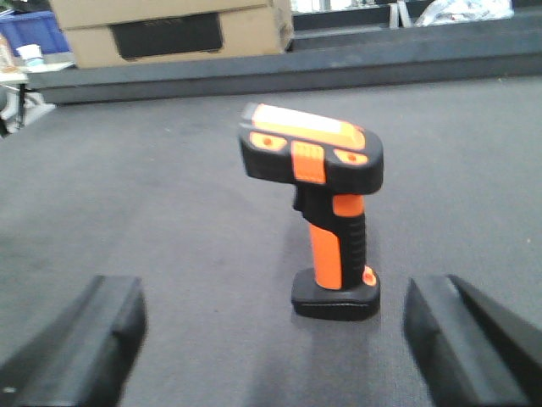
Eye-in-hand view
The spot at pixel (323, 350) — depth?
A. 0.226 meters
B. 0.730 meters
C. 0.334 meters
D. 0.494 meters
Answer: C.
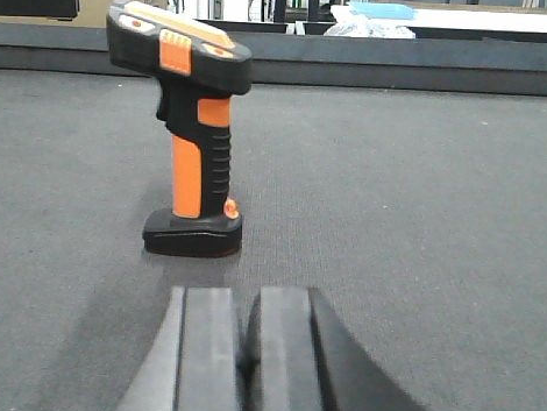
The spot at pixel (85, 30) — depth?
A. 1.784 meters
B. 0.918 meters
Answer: B.
